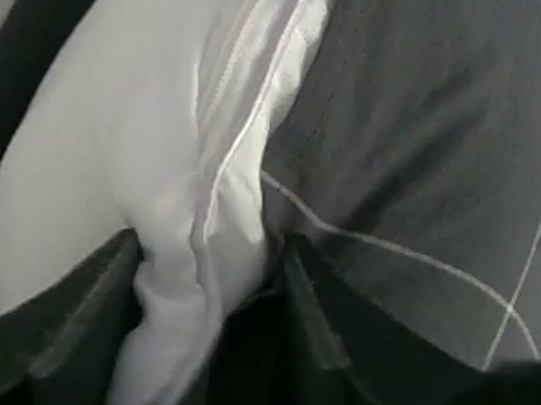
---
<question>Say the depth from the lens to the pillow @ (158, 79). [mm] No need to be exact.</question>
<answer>130 millimetres</answer>
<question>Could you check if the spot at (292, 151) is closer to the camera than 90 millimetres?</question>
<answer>no</answer>
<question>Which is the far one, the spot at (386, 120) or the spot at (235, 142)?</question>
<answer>the spot at (386, 120)</answer>
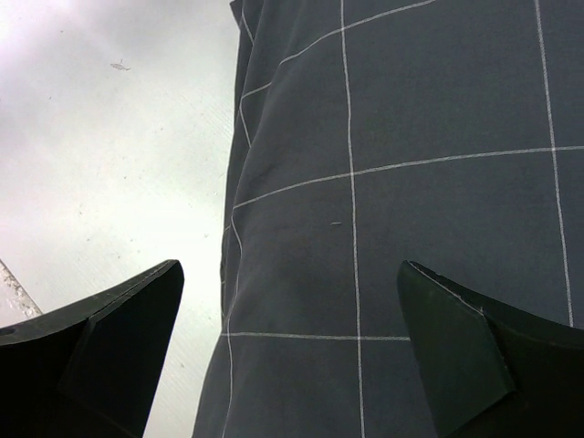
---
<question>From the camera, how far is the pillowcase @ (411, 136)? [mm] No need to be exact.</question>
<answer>184 millimetres</answer>
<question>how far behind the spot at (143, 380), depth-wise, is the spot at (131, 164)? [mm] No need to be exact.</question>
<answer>324 millimetres</answer>
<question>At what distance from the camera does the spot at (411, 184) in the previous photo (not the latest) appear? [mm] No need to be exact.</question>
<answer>157 millimetres</answer>
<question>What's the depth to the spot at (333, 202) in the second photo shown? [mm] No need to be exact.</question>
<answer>196 millimetres</answer>
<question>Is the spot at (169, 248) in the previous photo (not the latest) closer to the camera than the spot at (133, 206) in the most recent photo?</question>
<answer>yes</answer>
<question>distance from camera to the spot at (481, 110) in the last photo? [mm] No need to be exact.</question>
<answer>177 millimetres</answer>
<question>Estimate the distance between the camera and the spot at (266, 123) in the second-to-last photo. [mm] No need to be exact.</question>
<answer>130 millimetres</answer>
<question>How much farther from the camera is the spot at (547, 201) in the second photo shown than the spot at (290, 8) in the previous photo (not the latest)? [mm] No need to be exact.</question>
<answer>32 millimetres</answer>
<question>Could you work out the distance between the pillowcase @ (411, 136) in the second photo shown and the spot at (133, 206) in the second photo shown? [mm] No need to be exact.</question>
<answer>349 millimetres</answer>
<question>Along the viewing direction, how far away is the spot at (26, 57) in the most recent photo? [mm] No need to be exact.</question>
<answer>483 millimetres</answer>
